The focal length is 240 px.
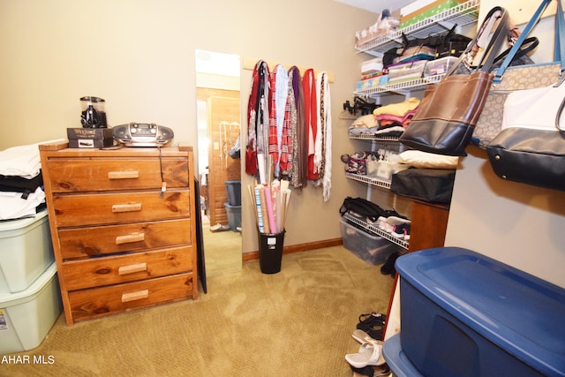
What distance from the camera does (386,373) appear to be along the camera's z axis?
1.23 m

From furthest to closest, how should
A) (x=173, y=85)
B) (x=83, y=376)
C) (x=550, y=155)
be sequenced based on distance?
(x=173, y=85) → (x=83, y=376) → (x=550, y=155)

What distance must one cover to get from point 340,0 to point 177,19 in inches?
58.7

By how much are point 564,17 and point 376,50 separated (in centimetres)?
197

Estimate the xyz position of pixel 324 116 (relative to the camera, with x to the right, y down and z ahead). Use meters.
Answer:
(0.39, -0.67, 2.26)

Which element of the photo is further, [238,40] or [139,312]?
[238,40]

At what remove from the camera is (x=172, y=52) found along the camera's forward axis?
6.09 ft

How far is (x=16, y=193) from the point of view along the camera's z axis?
1272mm

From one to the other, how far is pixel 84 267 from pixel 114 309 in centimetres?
35

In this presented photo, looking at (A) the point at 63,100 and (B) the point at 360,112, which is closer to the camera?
(A) the point at 63,100

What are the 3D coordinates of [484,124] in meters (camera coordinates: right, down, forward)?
(0.68, -0.21, 0.81)

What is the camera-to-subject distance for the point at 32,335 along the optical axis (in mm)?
1331

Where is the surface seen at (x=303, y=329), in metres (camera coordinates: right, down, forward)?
(0.13, 0.90, 1.54)

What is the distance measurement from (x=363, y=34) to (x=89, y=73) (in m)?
2.30

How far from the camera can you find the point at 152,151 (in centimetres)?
151

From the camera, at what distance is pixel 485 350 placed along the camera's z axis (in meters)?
0.56

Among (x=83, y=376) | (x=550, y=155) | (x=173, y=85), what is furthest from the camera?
(x=173, y=85)

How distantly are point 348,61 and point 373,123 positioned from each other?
748 millimetres

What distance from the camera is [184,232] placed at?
1.64 metres

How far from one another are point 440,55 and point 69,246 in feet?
8.78

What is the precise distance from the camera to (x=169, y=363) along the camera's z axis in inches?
50.6

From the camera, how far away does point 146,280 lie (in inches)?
63.4

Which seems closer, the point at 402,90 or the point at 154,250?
the point at 154,250
